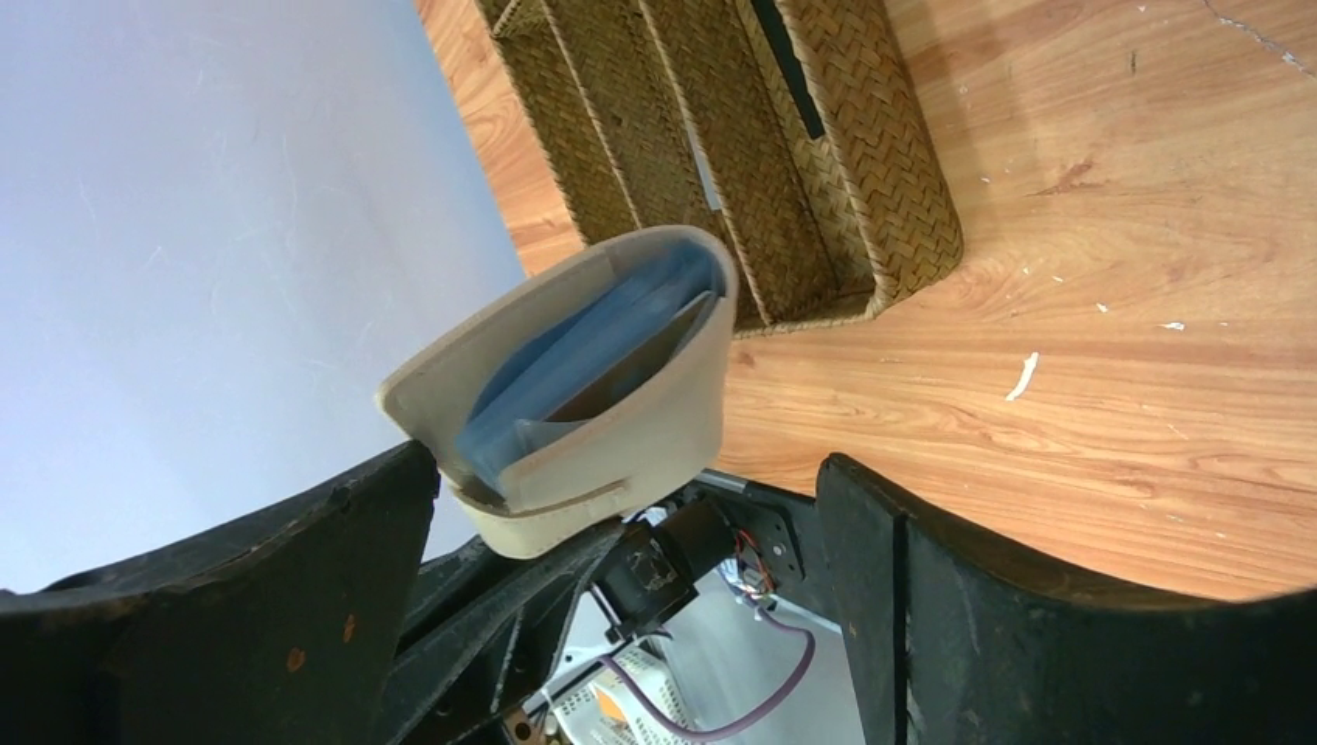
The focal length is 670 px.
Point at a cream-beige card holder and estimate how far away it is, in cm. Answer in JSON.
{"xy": [637, 446], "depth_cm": 14.5}
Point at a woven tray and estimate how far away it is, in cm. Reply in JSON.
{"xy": [743, 97], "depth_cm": 36.3}
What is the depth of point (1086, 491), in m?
0.33
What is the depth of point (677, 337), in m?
0.14
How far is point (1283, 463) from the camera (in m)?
0.25
